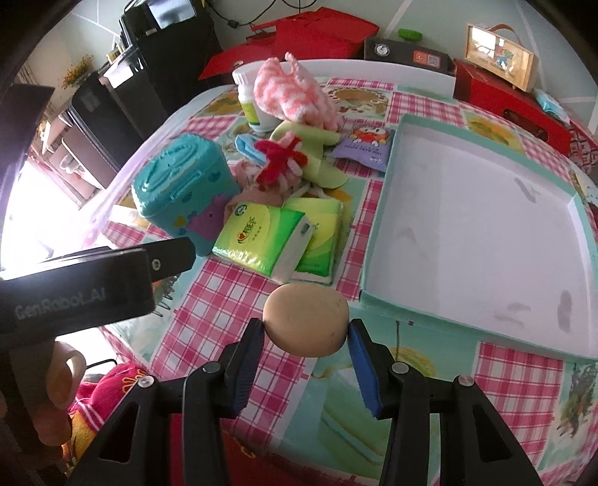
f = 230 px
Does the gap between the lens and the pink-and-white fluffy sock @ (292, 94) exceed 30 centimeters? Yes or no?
no
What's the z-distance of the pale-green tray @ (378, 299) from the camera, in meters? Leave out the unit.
0.127
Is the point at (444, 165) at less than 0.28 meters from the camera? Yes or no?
yes
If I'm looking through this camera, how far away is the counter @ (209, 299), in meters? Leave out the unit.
0.177
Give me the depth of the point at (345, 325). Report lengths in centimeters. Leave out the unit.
11.3
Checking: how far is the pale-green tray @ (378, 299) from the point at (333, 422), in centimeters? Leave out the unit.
8.3
